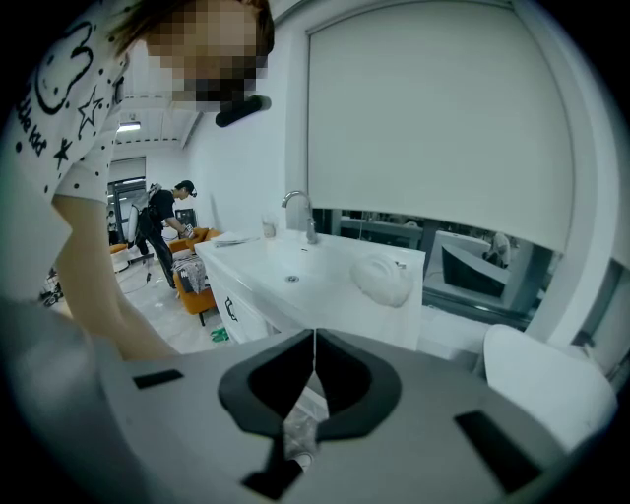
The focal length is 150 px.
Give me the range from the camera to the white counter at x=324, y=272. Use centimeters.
51.3 centimeters
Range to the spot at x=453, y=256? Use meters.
0.924 meters
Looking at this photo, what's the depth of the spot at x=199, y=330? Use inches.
39.2 inches
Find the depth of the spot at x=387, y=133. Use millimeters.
572 millimeters
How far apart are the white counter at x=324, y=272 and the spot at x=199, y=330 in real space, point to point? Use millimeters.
1299 millimeters
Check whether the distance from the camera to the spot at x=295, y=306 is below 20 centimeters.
No
